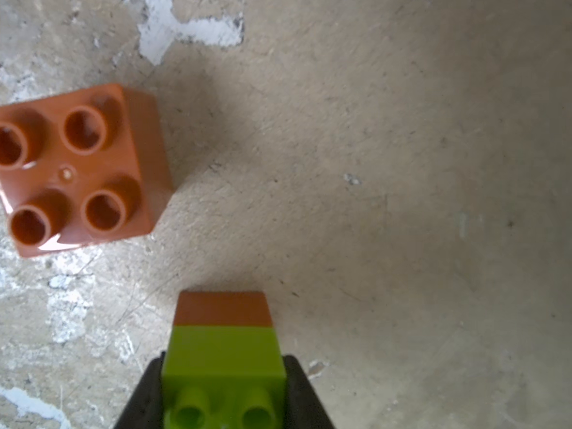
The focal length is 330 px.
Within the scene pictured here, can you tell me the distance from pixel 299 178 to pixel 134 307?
0.073m

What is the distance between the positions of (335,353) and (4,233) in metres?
0.128

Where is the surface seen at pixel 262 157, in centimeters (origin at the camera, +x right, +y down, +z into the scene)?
(-0.9, -1.8, 10.9)

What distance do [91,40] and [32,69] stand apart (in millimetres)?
21

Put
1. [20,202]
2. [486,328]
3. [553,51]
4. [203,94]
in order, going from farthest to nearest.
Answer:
[486,328], [553,51], [203,94], [20,202]

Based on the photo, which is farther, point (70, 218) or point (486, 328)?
point (486, 328)

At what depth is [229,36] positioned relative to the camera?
0.319ft

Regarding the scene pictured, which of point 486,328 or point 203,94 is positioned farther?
point 486,328

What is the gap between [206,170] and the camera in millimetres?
106

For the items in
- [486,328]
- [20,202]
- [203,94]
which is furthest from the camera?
[486,328]

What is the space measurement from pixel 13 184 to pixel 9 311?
73mm

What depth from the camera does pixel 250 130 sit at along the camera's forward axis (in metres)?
0.106

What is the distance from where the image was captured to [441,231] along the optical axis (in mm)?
131

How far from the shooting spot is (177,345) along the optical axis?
91mm

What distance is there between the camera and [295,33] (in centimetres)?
10.2

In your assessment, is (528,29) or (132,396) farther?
(528,29)

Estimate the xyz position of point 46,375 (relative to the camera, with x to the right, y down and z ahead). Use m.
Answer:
(-0.092, 0.058, 0.112)

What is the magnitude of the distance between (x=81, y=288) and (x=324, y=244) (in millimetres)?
89

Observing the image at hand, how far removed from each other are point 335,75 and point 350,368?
10.2 cm

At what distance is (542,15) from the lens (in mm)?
118

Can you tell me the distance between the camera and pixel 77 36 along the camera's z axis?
0.086m

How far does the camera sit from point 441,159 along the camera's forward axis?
0.123 metres

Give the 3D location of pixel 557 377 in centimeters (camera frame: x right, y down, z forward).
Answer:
(10.4, 5.9, 15.9)
